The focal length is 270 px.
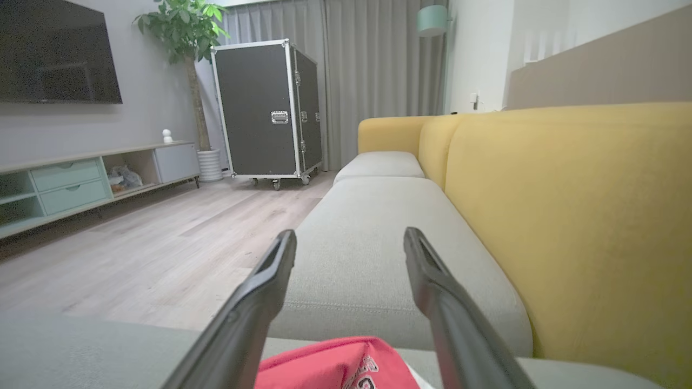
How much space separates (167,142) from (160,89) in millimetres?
591

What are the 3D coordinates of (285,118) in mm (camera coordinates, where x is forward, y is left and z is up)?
(2386, 543, 880)

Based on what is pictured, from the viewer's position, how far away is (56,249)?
1511 millimetres

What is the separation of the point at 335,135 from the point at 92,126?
2372 mm

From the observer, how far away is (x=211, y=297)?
1.069m

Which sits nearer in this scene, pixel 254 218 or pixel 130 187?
pixel 254 218

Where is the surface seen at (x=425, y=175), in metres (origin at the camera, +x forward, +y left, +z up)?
(1.863, -0.555, 0.285)

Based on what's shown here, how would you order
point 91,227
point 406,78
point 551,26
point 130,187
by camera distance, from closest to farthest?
1. point 551,26
2. point 91,227
3. point 130,187
4. point 406,78

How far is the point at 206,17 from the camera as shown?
2.616 metres

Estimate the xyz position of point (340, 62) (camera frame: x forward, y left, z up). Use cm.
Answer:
(317.0, 6.5, 183.4)

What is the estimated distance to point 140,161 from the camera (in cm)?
230.3

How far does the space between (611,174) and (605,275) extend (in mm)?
145

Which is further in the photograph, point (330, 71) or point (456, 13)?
point (330, 71)

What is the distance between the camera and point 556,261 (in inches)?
17.54

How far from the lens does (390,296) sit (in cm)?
50.0

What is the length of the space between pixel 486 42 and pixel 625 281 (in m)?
1.876

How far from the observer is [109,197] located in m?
1.909

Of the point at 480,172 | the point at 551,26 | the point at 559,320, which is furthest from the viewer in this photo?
the point at 551,26

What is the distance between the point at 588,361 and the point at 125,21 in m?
3.587

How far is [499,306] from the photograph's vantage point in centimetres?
48.7

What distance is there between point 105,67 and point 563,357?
3.169 meters

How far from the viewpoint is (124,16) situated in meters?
2.244

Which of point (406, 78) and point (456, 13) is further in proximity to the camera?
point (406, 78)
